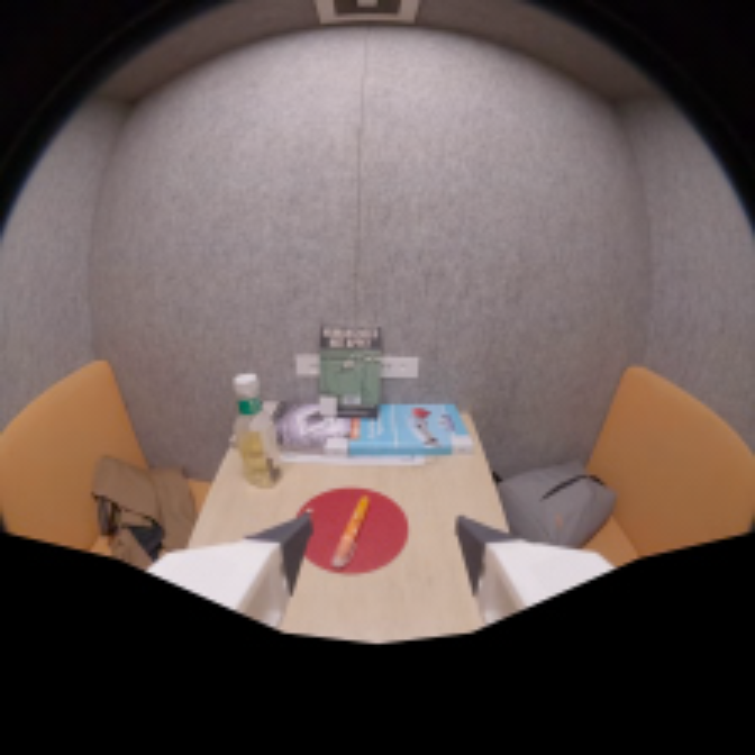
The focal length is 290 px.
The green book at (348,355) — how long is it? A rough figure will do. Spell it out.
twenty centimetres
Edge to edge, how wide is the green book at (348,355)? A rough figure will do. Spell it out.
thirteen centimetres
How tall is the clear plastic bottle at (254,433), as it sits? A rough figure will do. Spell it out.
twenty centimetres
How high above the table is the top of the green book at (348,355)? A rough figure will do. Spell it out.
twenty-one centimetres
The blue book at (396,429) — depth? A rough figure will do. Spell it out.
sixty-three centimetres
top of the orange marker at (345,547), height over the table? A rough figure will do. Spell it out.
two centimetres
